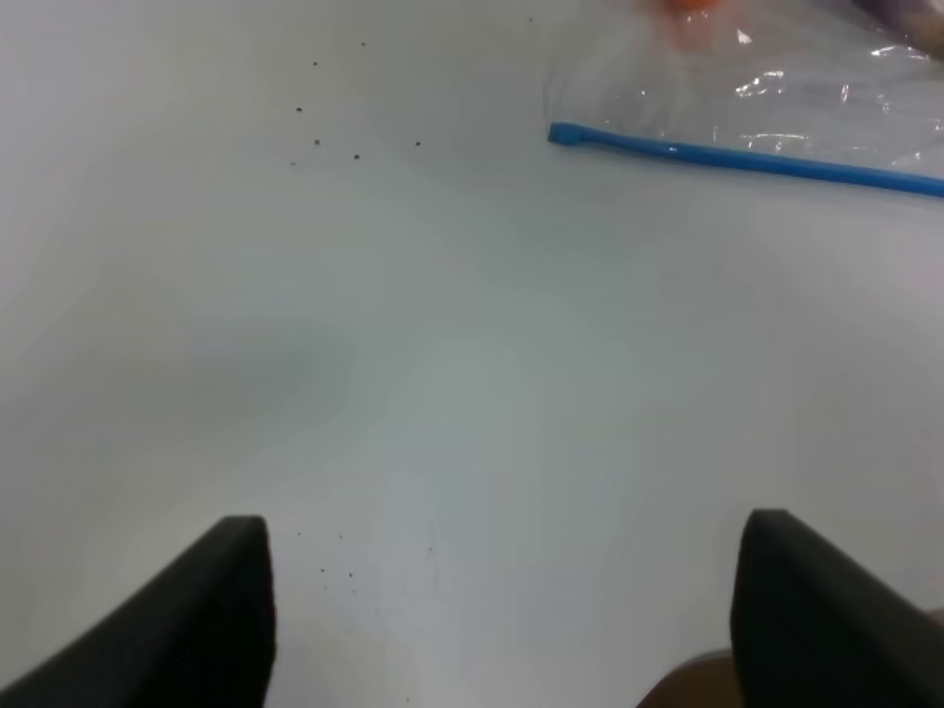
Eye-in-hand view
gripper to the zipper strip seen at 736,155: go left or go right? My answer: right.
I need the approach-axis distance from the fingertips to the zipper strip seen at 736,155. Close to 36.8 cm.
